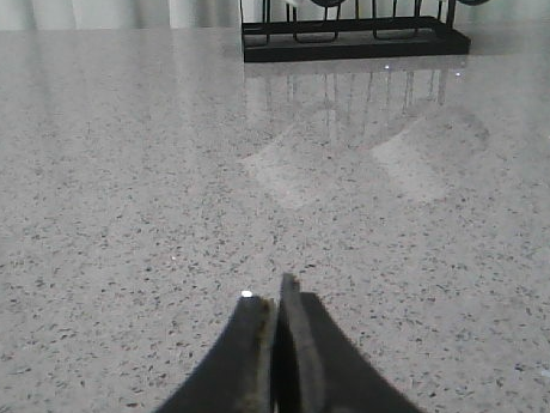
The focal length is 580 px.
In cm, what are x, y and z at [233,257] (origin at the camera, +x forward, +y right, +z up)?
(26.9, -1.9, -2.4)

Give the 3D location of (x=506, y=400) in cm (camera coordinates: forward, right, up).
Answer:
(19.1, 7.4, -6.2)

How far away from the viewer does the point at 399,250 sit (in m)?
0.271

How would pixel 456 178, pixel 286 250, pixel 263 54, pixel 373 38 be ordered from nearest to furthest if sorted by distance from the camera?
pixel 286 250, pixel 456 178, pixel 263 54, pixel 373 38

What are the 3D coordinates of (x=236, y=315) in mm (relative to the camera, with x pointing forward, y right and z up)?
(104, -7, -19)

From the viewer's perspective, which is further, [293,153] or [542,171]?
[293,153]

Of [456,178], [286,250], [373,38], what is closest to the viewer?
[286,250]

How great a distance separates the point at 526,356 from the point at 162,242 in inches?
6.49

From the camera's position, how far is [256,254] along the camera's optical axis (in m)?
0.271

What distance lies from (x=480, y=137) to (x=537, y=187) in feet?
0.246

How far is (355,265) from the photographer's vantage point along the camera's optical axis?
261mm

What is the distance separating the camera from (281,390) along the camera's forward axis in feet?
0.348

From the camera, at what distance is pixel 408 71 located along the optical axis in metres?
0.535

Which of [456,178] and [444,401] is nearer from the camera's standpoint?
[444,401]

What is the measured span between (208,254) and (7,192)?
0.464 ft

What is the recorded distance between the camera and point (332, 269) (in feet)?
0.849

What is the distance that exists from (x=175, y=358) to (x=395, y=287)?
3.73 inches

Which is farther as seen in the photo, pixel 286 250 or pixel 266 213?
pixel 266 213

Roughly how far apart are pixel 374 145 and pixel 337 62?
0.688ft

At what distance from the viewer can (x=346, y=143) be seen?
1.273 ft

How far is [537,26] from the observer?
2.240 ft

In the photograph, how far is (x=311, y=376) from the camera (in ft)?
0.266

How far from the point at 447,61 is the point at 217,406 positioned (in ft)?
1.780
